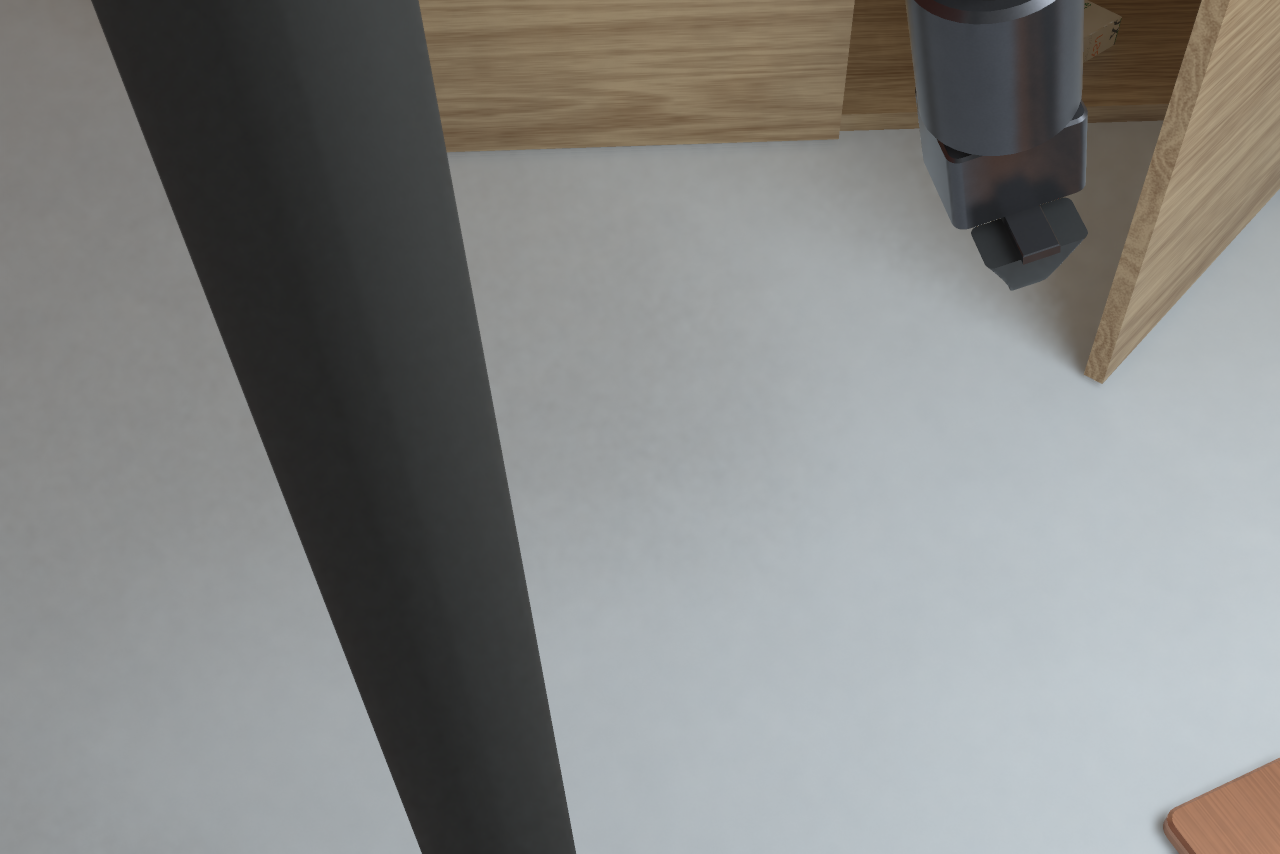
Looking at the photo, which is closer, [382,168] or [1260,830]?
[382,168]

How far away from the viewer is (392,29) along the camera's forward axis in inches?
8.22

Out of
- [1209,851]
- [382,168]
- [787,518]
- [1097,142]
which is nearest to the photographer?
[382,168]

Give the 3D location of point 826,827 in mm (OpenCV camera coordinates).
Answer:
(96, 207, 719)

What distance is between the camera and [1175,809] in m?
0.71

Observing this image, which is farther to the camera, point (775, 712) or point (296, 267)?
point (775, 712)

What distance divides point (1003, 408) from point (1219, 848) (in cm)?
32.1

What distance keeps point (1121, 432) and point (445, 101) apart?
0.56 m

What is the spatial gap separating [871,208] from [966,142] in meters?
0.53

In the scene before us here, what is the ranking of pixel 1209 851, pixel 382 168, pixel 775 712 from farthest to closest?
pixel 775 712, pixel 1209 851, pixel 382 168

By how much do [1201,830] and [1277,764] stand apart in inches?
2.44

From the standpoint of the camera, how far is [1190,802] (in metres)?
0.71

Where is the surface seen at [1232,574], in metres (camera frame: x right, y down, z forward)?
(0.352, 0.088, 0.827)

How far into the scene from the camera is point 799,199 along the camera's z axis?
107.6cm

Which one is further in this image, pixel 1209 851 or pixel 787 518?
pixel 787 518

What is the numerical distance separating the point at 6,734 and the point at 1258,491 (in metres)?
0.75

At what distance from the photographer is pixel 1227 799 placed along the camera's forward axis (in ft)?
2.35

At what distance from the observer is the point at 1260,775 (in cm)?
72.4

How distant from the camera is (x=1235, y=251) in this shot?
103.0 cm

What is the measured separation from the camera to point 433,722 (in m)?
0.34

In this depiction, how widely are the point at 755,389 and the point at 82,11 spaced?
0.77 meters

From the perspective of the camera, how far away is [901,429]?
910 mm

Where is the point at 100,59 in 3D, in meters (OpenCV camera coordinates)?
(-0.472, -0.322, 1.220)
